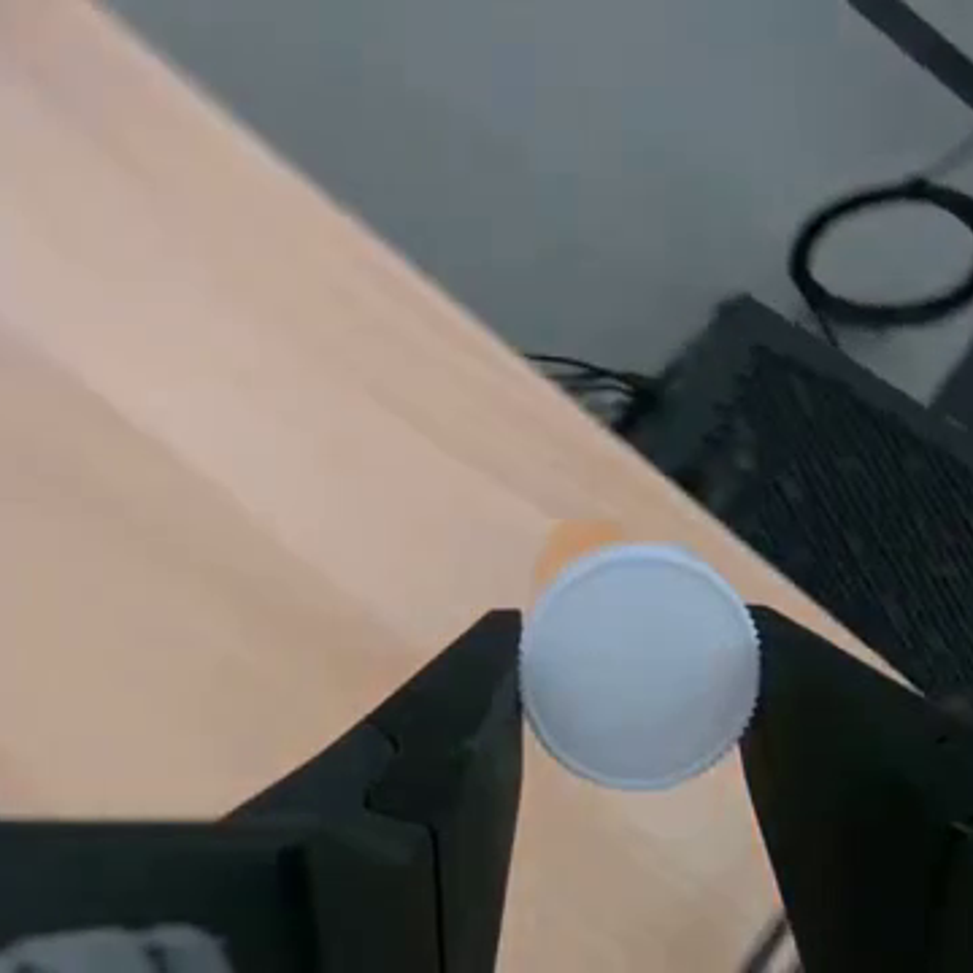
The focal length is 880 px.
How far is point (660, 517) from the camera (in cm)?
27.1
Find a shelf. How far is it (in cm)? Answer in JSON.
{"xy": [77, 406], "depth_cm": 25.1}
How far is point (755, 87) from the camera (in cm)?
139.7
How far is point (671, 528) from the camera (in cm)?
27.2
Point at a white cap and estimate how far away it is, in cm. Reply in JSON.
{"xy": [639, 663], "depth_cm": 9.2}
